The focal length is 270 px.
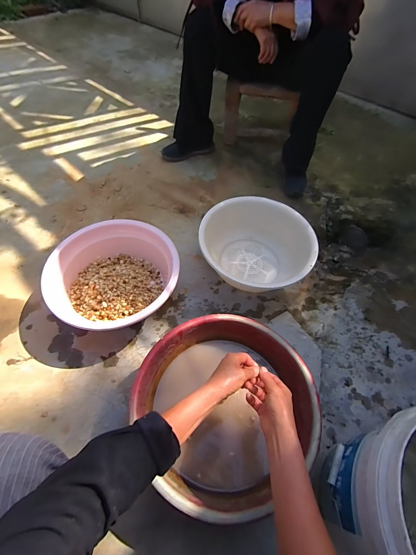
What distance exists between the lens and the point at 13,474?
285 millimetres

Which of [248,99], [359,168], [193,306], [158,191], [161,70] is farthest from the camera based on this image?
[161,70]

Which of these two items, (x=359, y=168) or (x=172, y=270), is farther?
(x=359, y=168)

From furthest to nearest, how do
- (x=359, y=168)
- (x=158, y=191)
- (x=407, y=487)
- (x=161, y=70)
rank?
1. (x=161, y=70)
2. (x=359, y=168)
3. (x=158, y=191)
4. (x=407, y=487)

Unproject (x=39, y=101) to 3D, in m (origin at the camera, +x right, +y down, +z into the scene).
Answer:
(-0.987, -1.031, 1.558)

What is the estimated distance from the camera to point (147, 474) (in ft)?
1.12

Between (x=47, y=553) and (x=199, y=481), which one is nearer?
(x=47, y=553)

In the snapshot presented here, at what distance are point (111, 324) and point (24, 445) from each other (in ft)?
1.32

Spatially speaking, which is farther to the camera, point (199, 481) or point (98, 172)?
point (98, 172)

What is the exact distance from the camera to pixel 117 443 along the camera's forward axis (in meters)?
0.34

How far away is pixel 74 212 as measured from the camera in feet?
3.48

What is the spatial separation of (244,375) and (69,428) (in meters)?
0.48

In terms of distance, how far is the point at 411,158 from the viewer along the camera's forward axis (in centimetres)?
134.4

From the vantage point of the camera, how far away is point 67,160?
1253 mm

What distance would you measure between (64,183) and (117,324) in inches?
31.20

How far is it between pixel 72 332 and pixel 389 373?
0.91 m

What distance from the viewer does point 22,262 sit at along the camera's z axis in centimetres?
92.9

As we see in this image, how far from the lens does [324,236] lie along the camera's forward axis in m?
1.13

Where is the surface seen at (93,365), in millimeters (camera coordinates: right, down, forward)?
(-317, 242, 733)

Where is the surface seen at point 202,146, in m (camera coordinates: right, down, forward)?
(-0.023, -0.611, 1.240)

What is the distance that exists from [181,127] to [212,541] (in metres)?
1.35

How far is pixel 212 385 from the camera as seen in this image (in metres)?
0.45

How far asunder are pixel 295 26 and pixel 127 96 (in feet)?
3.71
